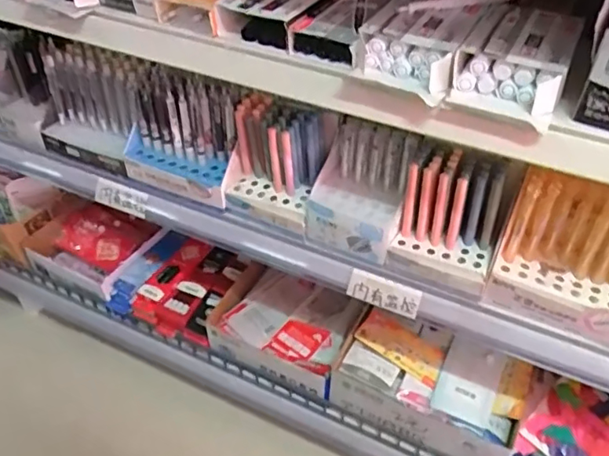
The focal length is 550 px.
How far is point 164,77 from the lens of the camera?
2.406 feet

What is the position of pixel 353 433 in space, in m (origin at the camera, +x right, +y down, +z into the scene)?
(0.079, 0.332, 0.878)

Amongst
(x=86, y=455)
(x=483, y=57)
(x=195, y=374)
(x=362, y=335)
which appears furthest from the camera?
(x=86, y=455)

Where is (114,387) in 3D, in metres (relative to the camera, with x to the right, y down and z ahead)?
(-0.404, 0.340, 1.184)

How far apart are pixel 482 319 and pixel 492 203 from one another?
14.1 cm

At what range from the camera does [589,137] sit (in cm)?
45.3

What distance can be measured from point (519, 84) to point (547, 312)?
0.865ft

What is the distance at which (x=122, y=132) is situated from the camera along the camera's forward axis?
2.650 feet

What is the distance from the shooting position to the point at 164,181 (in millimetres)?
772

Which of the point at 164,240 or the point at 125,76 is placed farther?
the point at 164,240

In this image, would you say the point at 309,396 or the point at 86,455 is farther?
the point at 86,455

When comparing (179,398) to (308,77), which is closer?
(308,77)

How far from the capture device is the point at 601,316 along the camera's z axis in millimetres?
564

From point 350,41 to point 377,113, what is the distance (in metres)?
0.072

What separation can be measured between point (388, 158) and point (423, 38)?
0.191 m

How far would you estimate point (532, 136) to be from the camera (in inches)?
18.06

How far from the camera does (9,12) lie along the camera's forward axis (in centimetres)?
66.2

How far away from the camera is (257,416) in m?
1.043

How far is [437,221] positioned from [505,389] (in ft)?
1.095

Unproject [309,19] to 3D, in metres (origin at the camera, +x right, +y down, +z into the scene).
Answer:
(0.005, -0.208, 0.546)

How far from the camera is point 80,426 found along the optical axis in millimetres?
1212

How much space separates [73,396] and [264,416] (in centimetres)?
47.7

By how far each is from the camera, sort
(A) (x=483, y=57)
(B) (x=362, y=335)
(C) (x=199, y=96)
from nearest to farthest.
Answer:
(A) (x=483, y=57) → (C) (x=199, y=96) → (B) (x=362, y=335)
